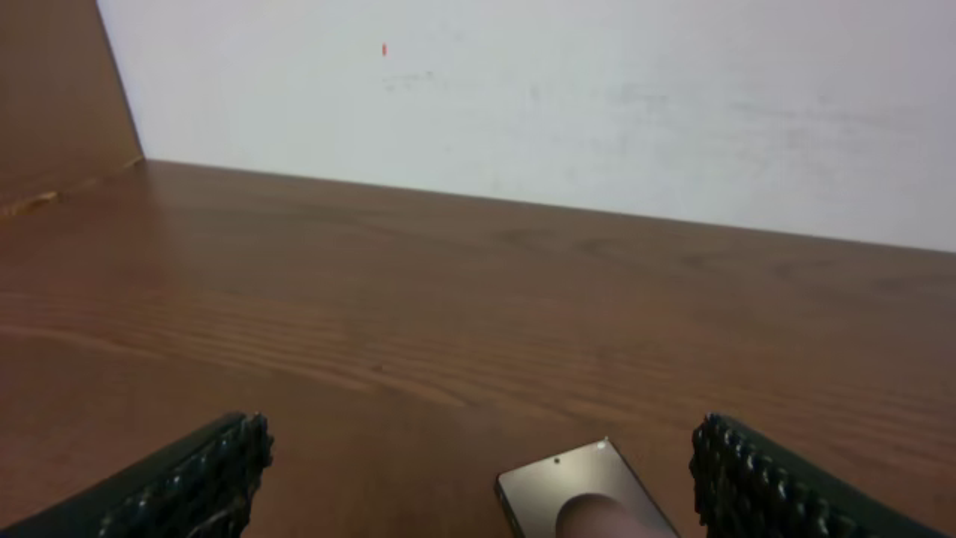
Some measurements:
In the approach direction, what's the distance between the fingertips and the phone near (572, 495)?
Approximately 11.2 cm.

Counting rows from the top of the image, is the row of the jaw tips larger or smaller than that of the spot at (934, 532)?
The row number is smaller for the jaw tips.

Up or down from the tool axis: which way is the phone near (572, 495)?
It's down.

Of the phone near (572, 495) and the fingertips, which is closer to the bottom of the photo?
The phone near (572, 495) is nearer the bottom of the photo than the fingertips.

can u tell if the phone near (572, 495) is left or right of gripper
Confirmed: right.

